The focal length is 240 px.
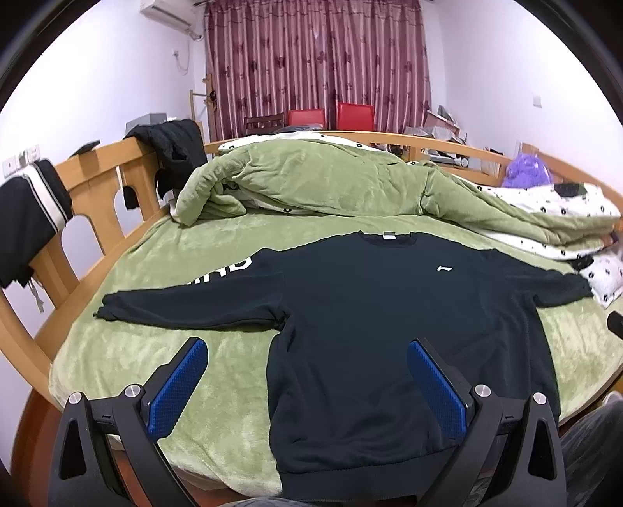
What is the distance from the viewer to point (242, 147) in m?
0.756

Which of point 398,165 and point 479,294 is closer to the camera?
point 479,294

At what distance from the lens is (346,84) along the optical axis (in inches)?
72.26

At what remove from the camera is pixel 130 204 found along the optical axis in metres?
0.762

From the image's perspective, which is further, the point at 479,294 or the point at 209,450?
the point at 479,294

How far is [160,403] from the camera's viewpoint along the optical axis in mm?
64

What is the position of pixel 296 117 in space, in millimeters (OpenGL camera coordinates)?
(-112, 1475, -1966)

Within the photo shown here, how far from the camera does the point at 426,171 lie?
2.533 feet

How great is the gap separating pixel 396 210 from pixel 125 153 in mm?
979

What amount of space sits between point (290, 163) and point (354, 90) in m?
1.872

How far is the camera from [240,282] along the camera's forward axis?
0.496 meters

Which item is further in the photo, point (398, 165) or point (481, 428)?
point (398, 165)

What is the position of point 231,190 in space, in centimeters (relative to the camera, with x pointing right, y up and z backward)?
(-28.3, 30.1, -82.8)

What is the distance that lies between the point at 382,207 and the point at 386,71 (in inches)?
84.42

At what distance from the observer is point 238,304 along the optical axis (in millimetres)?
443

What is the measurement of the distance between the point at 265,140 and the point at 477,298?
2.883ft

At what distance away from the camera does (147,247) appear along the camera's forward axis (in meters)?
0.682

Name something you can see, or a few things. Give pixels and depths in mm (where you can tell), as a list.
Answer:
- rumpled green quilt (312,179): 787 mm
- black long-sleeved sweatshirt (373,323): 400 mm
- wooden bed rail (97,183)
